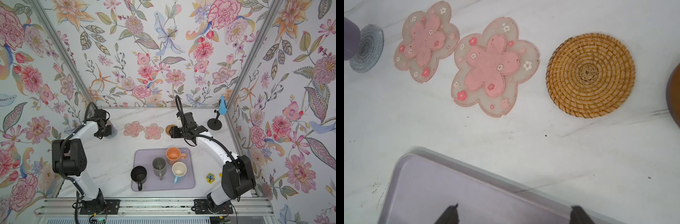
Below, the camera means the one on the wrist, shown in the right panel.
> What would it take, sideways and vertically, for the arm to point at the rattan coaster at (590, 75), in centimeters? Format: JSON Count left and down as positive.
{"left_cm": -9.8, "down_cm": -1.3}
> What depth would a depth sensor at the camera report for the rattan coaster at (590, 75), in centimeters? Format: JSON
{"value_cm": 25.1}
